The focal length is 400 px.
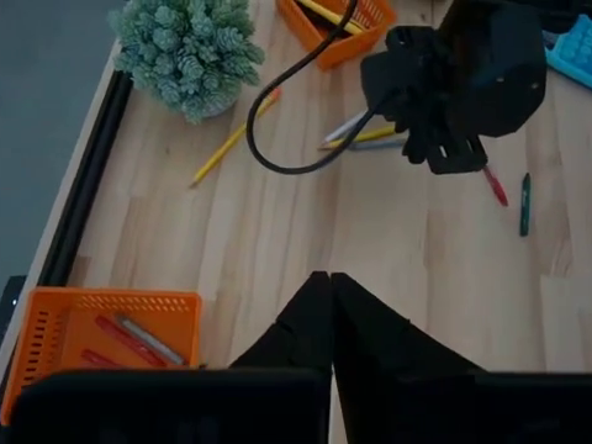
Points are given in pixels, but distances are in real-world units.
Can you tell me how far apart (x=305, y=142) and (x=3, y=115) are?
4.495 ft

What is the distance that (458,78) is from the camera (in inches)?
11.34

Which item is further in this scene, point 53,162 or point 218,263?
point 53,162

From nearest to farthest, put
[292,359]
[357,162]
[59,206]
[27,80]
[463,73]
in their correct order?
[292,359] → [463,73] → [59,206] → [357,162] → [27,80]

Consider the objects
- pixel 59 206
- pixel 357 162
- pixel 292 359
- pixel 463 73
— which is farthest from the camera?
pixel 357 162

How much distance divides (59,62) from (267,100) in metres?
1.349

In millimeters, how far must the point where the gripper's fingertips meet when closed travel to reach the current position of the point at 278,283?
333

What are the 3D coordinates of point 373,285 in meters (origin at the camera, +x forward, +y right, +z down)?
(0.448, 0.087, 0.071)

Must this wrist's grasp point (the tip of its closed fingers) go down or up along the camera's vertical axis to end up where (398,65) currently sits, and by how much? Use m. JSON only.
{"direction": "up", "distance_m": 0.163}

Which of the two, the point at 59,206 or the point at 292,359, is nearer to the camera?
the point at 292,359

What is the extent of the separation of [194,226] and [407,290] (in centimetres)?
25.1

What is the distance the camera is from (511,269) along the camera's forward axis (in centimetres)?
47.1

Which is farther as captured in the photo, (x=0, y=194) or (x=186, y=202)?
(x=0, y=194)

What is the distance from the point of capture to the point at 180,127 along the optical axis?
1.611 ft

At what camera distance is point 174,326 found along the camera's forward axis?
40.8cm

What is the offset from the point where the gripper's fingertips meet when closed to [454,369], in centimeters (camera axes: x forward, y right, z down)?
(-5.2, 1.2, 0.1)

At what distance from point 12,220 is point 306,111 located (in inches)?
46.02

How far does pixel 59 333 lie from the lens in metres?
0.386

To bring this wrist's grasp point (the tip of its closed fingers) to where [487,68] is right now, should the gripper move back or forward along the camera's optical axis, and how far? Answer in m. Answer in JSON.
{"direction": "forward", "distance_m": 0.157}

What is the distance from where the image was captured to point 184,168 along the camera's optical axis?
473mm

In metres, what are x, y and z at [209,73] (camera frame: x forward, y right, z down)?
(0.404, -0.088, -0.150)

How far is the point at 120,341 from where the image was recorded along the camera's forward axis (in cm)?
39.6

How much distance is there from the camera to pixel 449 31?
0.335 meters

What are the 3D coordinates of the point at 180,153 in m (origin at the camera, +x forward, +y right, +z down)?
(0.479, -0.138, -0.082)

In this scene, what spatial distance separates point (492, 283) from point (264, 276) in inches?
10.47

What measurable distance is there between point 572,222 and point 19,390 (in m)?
0.626

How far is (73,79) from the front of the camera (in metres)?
1.454
